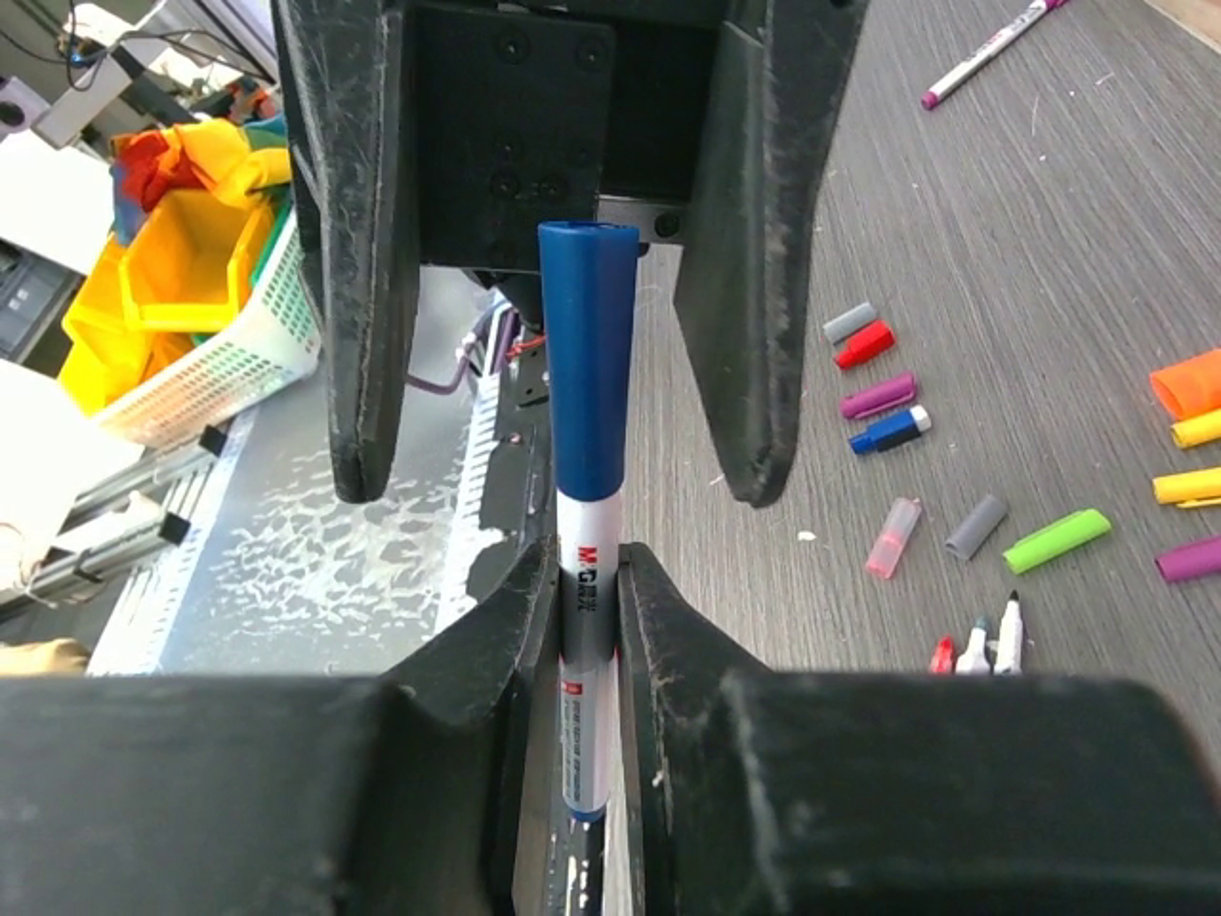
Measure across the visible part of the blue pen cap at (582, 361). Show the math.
True span ≈ 1.1 cm
Edge pixels: (550, 361), (628, 361)
Span in the image = 628 - 550 = 78 px
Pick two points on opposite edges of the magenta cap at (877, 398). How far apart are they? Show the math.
True span ≈ 4.1 cm
Edge pixels: (841, 413), (916, 383)
Span in the image = √((916 - 841)² + (413 - 383)²) = 81 px
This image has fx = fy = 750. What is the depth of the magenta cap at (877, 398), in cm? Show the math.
Distance = focal length · true span / span in the image = 750 · 4.1 / 81 = 38.0 cm
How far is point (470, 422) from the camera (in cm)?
60.4
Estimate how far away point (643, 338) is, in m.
0.55
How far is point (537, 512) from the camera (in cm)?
50.6
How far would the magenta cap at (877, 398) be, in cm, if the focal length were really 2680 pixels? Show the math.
Distance = focal length · true span / span in the image = 2680 · 4.1 / 81 = 135.7 cm
